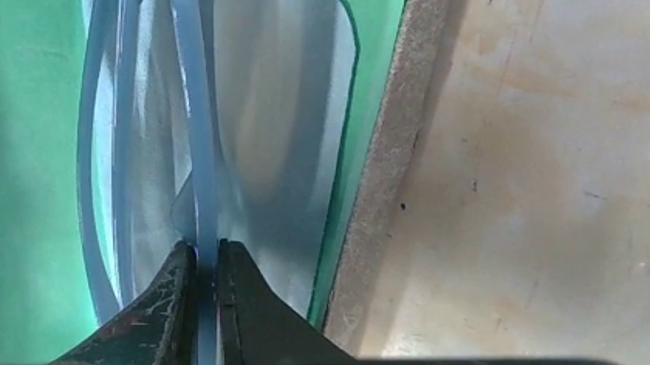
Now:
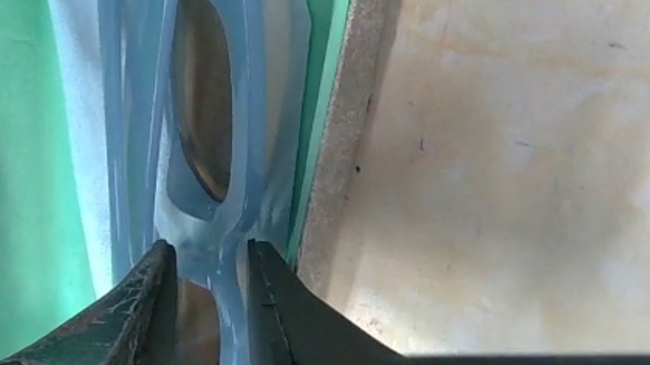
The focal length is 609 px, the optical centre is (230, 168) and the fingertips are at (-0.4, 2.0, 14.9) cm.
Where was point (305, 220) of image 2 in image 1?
[339, 261]
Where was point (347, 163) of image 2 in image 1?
[389, 202]
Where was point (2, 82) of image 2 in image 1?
[31, 95]
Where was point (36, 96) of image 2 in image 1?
[67, 109]
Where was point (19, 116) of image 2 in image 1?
[48, 129]
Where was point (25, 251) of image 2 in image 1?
[52, 263]
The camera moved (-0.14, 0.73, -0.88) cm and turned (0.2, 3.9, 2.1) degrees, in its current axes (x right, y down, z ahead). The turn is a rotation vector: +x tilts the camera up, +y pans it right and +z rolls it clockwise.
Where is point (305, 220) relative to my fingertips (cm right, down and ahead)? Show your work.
Match in image 1: (339, 261)
Lens distortion: small
Without the rotation = (339, 261) rotated by (-0.2, -3.9, -2.1) degrees = (300, 259)
Parallax in y = 259 − 220 = 39 px
Pixels from centre = 259 − 168 = 91 px
Depth = (focal length × move down − pixels from centre × move ahead) ÷ parallax = (609 × 0.73 − 91 × (-0.88)) ÷ 39 = (444.57 − (-80.08)) ÷ 39 = 524.65 ÷ 39 = 13.5 cm
Right of the camera = (x − centre x) × depth ÷ focal length = (305 − 230) × 13.5 ÷ 609 = 1.7 cm
Down from the camera = (y − centre y) × depth ÷ focal length = (220 − 168) × 13.5 ÷ 609 = 1.2 cm
From the fingertips = (right, down, depth) − fingertips = (1.7, 1.2, 13.5) − (-0.4, 2.0, 14.9) = (2.1, -0.8, -1.4) cm
Between the fingers? maybe
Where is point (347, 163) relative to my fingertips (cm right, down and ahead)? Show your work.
Match in image 1: (389, 202)
Lens distortion: small
Without the rotation = (389, 202) rotated by (-0.2, -3.9, -2.1) degrees = (347, 199)
Parallax in y = 199 − 163 = 36 px
Pixels from centre = 199 − 168 = 31 px
Depth = (focal length × move down − pixels from centre × move ahead) ÷ parallax = (609 × 0.73 − 31 × (-0.88)) ÷ 36 = (444.57 − (-27.28)) ÷ 36 = 471.85 ÷ 36 = 13.1 cm
Right of the camera = (x − centre x) × depth ÷ focal length = (347 − 230) × 13.1 ÷ 609 = 2.5 cm
Down from the camera = (y − centre y) × depth ÷ focal length = (163 − 168) × 13.1 ÷ 609 = -0.1 cm
From the fingertips = (right, down, depth) − fingertips = (2.5, -0.1, 13.1) − (-0.4, 2.0, 14.9) = (2.9, -2.1, -1.8) cm
Between the fingers? no
